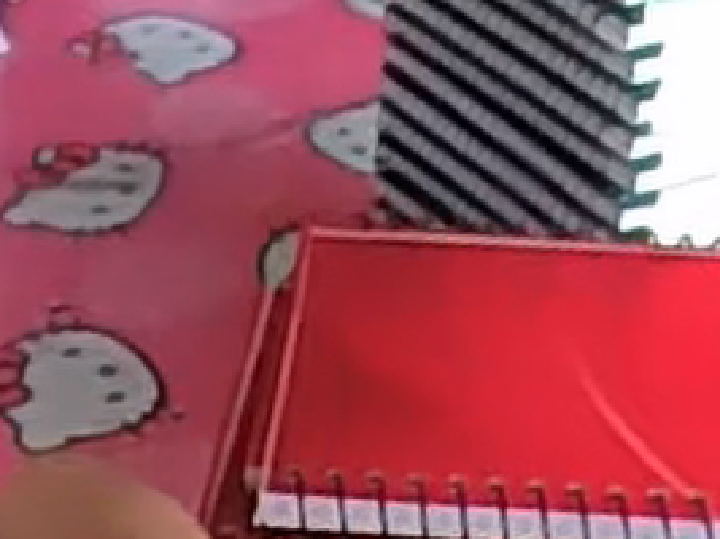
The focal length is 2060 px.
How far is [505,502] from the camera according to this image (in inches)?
12.65

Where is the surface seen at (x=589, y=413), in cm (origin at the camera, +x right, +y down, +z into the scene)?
(3.8, 2.4, 34.3)

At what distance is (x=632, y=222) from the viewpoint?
57.0 centimetres

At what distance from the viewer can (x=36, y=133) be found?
1.04 metres

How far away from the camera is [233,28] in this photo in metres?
1.16

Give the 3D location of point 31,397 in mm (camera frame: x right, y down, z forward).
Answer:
(-132, 51, 828)

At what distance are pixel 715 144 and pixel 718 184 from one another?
13 millimetres

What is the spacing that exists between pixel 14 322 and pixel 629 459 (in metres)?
0.58

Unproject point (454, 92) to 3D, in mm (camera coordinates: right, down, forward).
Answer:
(29, -55, 640)

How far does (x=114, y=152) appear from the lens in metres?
1.02

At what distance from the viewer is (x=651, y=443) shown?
0.33 meters

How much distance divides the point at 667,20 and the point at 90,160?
1.673 feet

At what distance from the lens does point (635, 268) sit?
1.241 feet

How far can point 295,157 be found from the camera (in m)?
1.00

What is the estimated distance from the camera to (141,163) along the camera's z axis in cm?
100.4

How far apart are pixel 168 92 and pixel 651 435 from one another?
0.77m
